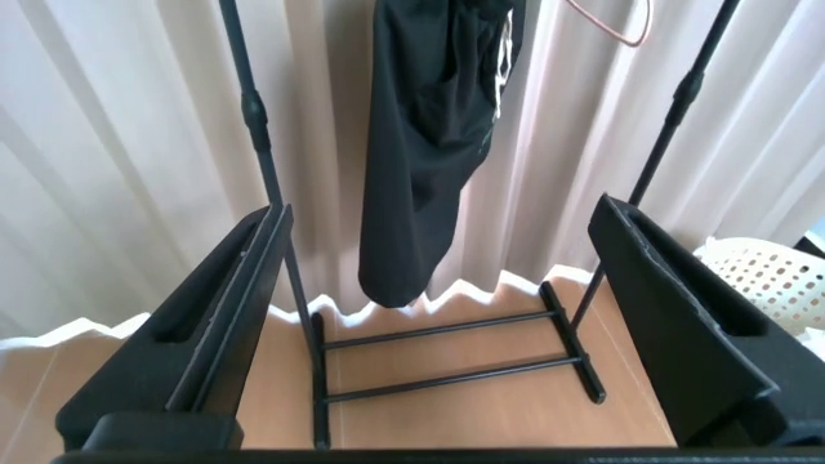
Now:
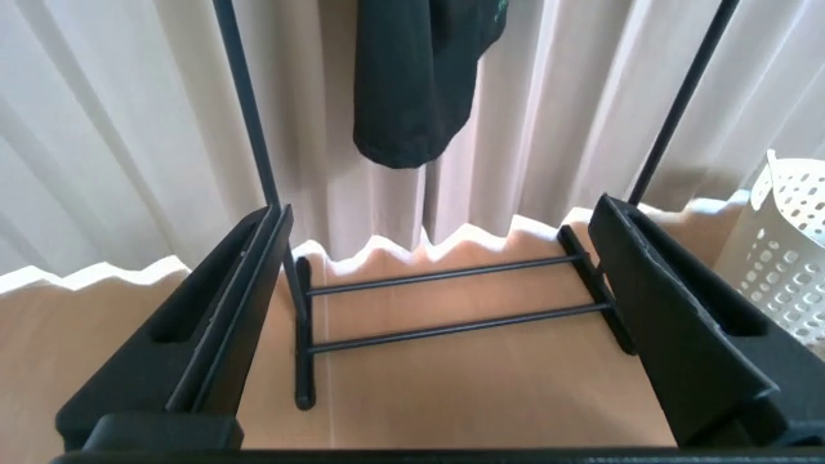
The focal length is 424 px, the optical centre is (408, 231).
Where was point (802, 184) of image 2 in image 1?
[743, 257]
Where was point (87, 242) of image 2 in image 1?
[132, 307]
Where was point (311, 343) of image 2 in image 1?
[326, 394]
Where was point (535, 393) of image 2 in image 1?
[515, 440]
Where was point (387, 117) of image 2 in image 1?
[395, 284]
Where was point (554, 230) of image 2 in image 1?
[536, 286]
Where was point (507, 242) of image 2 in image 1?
[495, 297]
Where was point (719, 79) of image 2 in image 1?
[675, 167]
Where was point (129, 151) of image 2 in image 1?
[175, 241]
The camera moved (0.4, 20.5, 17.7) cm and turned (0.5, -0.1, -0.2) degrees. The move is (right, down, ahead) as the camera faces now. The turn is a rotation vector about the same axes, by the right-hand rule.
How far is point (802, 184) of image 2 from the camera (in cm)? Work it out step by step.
Match in image 1: (743, 257)
Lens distortion: small
Without the rotation = (743, 257) rotated by (-0.5, 0.1, 0.2) degrees = (744, 262)
Shift in y = 262 − 184 = 78 px
Pixels from centre = 262 − 231 = 31 px
Depth = (focal length × move down − pixels from centre × move ahead) ÷ shift = (424 × 20.5 − 31 × 17.7) ÷ 78 = (8692 − 548.7) ÷ 78 = 8143.3 ÷ 78 = 104.4 cm
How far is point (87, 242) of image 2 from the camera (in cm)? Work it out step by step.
Match in image 1: (132, 307)
Lens distortion: small
Without the rotation = (132, 307) rotated by (-0.5, 0.1, 0.2) degrees = (132, 310)
Shift in y = 310 − 242 = 68 px
Pixels from centre = 310 − 231 = 79 px
Depth = (focal length × move down − pixels from centre × move ahead) ÷ shift = (424 × 20.5 − 79 × 17.7) ÷ 68 = (8692 − 1398.3) ÷ 68 = 7293.7 ÷ 68 = 107.3 cm
